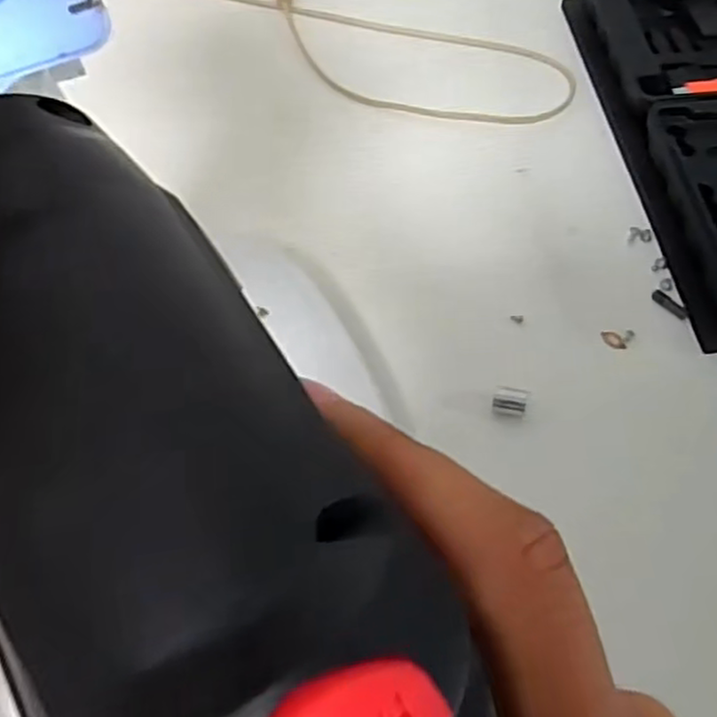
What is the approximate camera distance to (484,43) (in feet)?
1.745

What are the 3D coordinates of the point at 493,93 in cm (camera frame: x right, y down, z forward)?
(10.1, -19.7, 49.7)

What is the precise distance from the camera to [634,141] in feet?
1.475

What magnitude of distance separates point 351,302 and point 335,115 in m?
0.159

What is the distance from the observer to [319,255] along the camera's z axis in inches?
17.53

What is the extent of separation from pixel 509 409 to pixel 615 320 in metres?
0.087

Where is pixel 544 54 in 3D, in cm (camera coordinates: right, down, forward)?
(14.7, -23.9, 51.6)

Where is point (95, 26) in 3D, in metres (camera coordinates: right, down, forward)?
(-0.060, -0.076, 0.161)

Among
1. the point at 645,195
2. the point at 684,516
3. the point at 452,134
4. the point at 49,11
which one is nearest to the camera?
the point at 49,11

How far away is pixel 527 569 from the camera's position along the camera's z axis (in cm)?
8.8

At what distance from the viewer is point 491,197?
1.491 ft

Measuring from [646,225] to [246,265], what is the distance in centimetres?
24.8

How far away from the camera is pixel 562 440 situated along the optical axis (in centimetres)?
37.8

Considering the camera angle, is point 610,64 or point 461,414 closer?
point 461,414

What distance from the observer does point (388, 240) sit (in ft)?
1.462

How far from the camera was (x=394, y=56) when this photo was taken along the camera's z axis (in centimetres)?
52.2

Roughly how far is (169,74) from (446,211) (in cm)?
22.3

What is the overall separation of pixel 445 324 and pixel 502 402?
0.063 metres

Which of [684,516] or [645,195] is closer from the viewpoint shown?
[684,516]

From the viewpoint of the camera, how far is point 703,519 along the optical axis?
1.237ft

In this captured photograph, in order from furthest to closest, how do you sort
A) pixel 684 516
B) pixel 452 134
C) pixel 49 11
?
pixel 452 134, pixel 684 516, pixel 49 11

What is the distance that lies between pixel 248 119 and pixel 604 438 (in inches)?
12.52

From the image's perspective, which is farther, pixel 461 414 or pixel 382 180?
pixel 382 180
